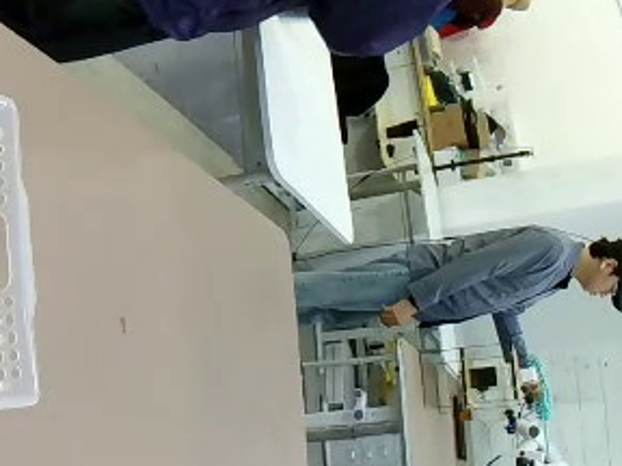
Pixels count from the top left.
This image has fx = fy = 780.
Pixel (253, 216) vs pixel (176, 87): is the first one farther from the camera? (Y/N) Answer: N
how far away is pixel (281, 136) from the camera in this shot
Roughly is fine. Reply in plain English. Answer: Its depth is about 1.5 m.
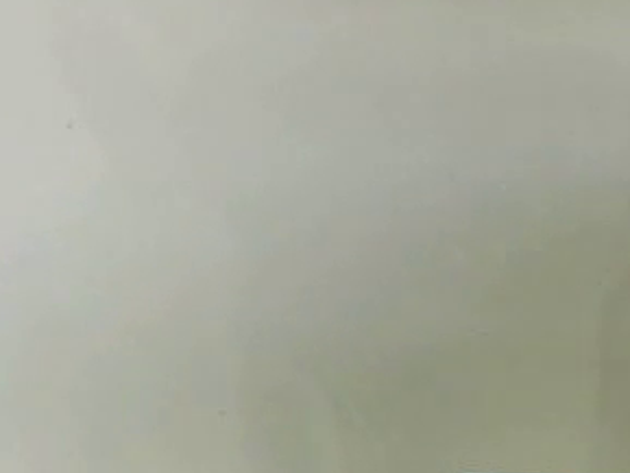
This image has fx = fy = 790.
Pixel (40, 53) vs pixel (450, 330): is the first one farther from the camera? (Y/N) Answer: Y
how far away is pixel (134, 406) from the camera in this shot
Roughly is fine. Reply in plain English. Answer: Its depth is about 0.2 m.
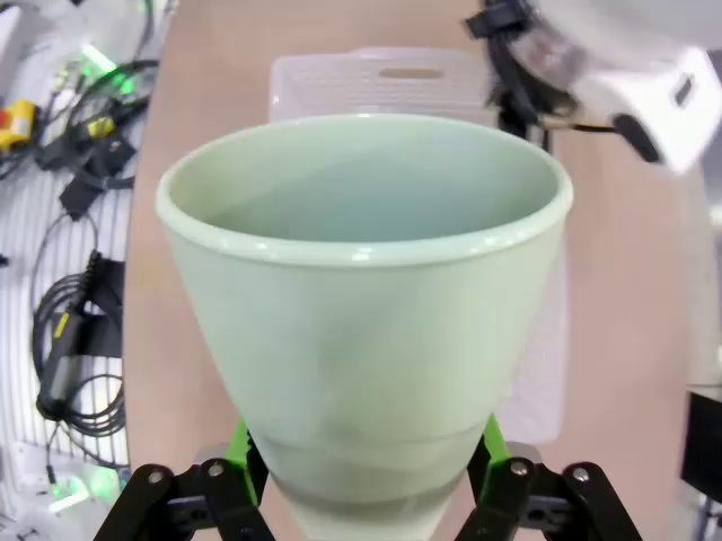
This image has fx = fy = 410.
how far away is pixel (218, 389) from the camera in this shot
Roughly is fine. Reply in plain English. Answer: Its depth is about 0.3 m.
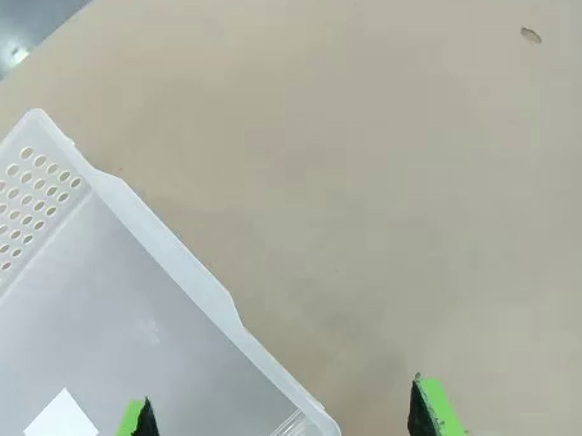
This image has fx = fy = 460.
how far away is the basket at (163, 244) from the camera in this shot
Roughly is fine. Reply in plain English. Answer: Its depth is about 0.2 m.
